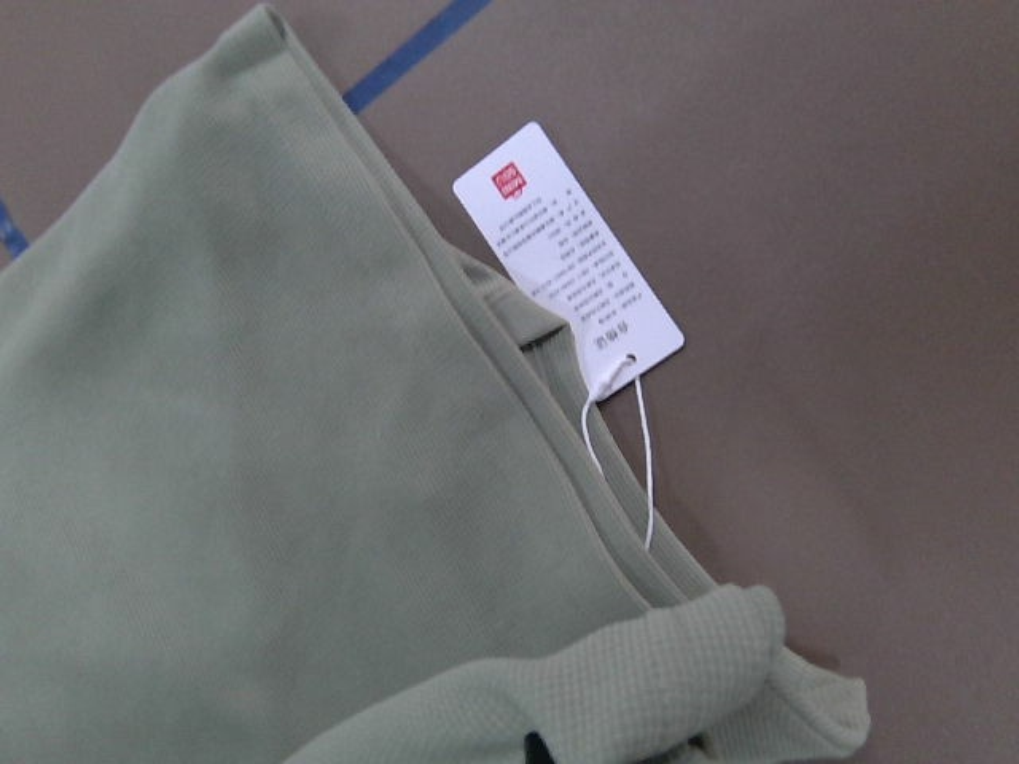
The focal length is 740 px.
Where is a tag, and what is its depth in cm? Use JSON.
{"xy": [558, 247], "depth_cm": 27.5}
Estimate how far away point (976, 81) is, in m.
0.247
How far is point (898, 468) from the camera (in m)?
0.252
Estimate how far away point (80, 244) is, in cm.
31.5
